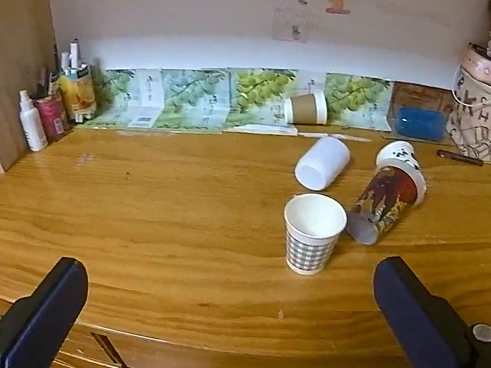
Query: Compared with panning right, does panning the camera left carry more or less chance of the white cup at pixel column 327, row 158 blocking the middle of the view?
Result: less
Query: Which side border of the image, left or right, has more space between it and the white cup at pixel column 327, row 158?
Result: left
